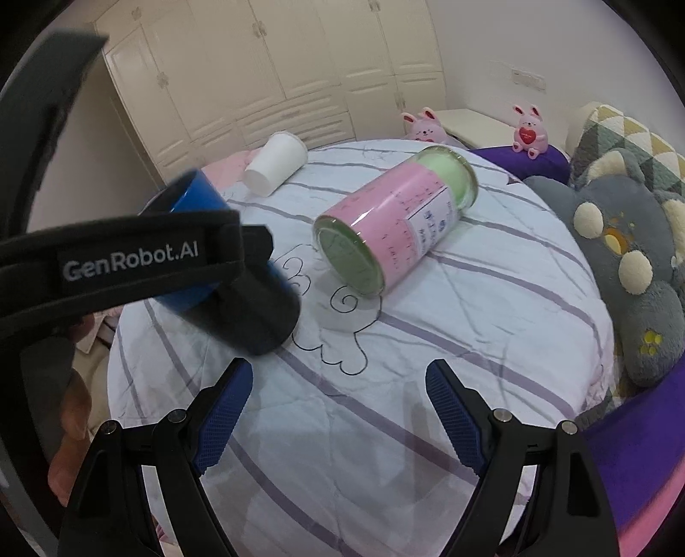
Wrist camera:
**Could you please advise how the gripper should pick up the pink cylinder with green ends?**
Close the jaws gently across its rounded sides near the middle so that it doesn't roll away.

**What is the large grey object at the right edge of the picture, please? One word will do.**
Plushie

**Identify whichever of pixel [236, 200] and the round table near [385, 386] lies farther from the camera.**
pixel [236, 200]

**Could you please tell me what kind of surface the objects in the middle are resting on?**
A white cloth with striped lines

